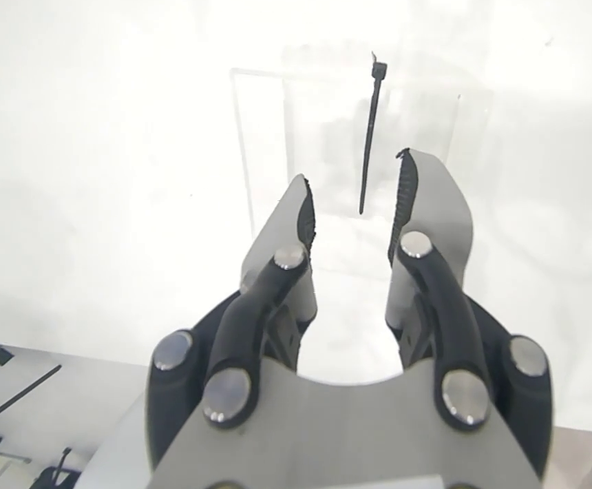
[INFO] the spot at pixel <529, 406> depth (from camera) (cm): 6.0
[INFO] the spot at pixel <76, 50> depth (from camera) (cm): 17.4
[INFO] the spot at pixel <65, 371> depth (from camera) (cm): 241.3
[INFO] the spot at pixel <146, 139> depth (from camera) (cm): 19.9
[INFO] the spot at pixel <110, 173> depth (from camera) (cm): 22.9
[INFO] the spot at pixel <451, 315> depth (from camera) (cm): 6.8
